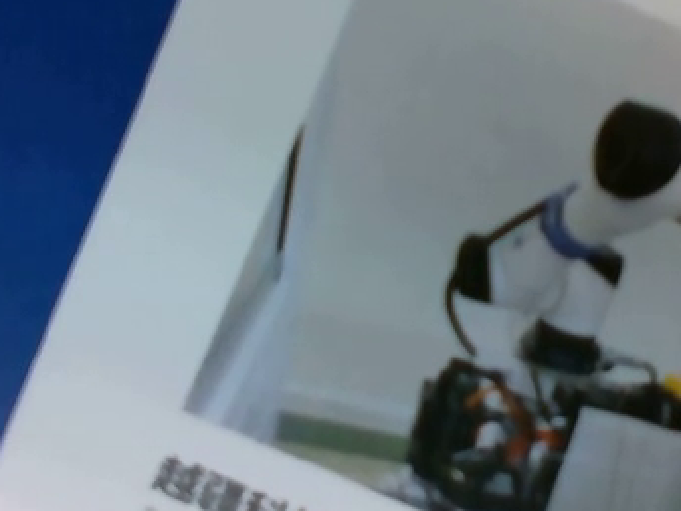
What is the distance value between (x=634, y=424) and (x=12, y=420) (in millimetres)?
67

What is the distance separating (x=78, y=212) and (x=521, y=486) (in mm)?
56

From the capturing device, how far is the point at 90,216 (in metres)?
0.132

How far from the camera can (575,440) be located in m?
0.126

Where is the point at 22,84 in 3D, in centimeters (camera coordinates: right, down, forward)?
(-3.4, -1.8, 13.2)

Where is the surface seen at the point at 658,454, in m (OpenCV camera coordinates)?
(0.033, 0.021, 0.125)

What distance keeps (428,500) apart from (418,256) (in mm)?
26

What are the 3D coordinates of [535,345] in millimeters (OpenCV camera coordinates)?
(21, 10, 126)

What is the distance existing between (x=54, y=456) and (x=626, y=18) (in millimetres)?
77

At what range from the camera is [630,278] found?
0.123 m

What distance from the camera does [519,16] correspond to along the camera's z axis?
0.403 feet

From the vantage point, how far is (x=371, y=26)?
0.125 m

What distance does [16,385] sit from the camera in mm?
135

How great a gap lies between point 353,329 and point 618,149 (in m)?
0.034

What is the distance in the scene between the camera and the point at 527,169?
4.88 inches

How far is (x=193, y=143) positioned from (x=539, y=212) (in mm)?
38

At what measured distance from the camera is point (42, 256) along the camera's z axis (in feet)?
0.437

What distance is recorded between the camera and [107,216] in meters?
0.132
